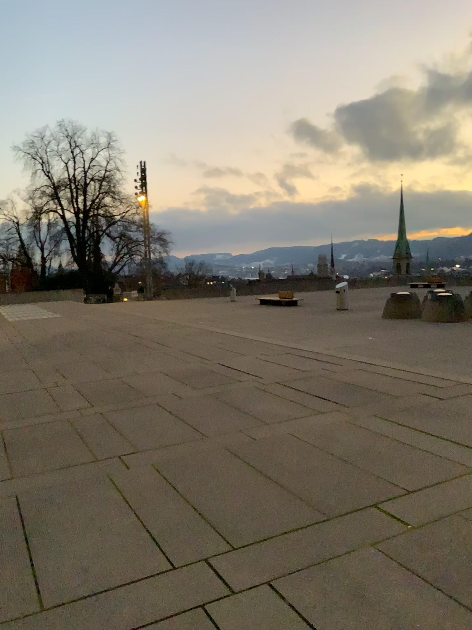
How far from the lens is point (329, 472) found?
4328 mm

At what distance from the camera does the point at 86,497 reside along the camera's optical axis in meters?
4.11

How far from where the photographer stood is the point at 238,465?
4605 millimetres

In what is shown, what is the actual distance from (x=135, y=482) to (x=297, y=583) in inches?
74.7

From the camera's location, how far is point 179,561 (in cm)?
315

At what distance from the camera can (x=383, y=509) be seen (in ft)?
12.0

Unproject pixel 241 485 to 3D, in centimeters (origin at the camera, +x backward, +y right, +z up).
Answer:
(-420, 5, -142)

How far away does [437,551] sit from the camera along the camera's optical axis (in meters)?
3.12

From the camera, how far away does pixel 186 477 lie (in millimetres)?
4406

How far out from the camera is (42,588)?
115 inches

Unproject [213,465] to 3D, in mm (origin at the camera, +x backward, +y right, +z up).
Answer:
(-4633, -187, -1389)

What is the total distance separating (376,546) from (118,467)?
2.42 m

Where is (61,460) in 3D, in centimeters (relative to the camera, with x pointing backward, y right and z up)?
(-489, -162, -142)

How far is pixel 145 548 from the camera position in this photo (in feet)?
10.9
